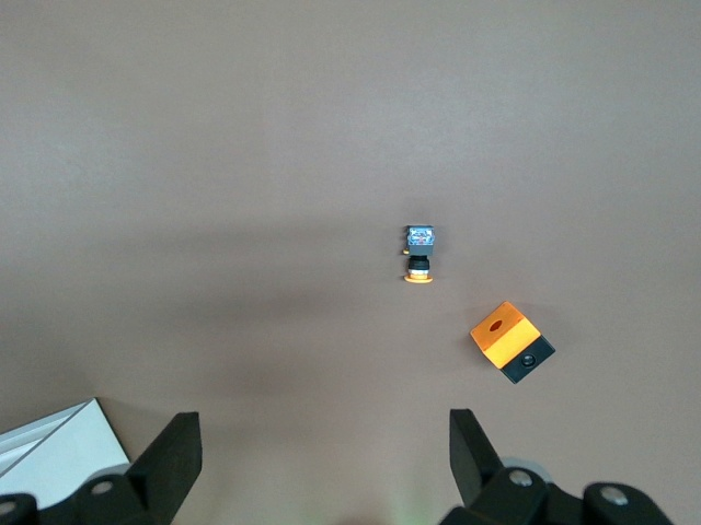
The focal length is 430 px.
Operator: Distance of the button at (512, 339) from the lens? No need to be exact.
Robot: 55 centimeters
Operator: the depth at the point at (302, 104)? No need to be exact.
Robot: 56 centimeters
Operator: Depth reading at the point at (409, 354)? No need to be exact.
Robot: 63 centimeters
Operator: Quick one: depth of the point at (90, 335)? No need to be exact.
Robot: 64 centimeters
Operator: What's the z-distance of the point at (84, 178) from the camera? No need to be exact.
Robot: 59 centimeters
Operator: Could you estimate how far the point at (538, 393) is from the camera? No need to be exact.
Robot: 64 centimeters
